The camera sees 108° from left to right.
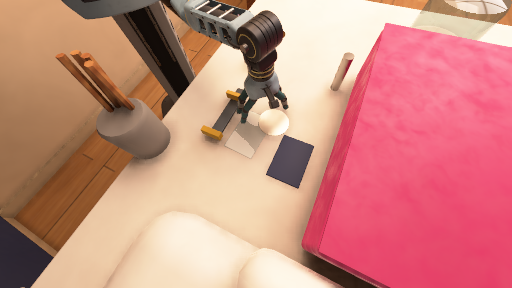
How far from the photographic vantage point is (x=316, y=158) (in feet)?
1.658

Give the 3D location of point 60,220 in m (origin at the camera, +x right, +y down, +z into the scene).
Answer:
(-1.358, 0.531, 1.306)

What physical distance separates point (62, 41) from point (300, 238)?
72.57 inches

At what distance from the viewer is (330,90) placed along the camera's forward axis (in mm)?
601

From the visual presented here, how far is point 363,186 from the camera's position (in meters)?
0.295

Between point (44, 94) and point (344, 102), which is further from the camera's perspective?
point (44, 94)

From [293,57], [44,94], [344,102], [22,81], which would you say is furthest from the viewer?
[44,94]

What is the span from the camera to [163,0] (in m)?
0.455

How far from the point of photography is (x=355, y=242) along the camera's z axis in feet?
0.862

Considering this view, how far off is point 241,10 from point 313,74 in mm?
348

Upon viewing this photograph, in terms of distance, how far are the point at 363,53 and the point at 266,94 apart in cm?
47.3

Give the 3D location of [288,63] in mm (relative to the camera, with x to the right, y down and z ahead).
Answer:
(115, -284, 664)

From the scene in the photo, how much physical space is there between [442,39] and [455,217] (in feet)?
1.303

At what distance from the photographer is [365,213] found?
27.8cm

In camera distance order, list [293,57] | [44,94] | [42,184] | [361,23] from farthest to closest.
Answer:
[42,184] → [44,94] → [361,23] → [293,57]

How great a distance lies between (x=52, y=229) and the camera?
1.283 metres

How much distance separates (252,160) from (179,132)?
0.792 ft

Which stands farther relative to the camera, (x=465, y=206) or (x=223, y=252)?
(x=223, y=252)

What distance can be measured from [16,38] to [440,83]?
6.316ft

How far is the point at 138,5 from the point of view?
0.649 m

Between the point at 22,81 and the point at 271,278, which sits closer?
the point at 271,278

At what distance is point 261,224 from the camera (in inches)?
17.45

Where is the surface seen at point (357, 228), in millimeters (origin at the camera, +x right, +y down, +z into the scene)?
(146, 121, 270)
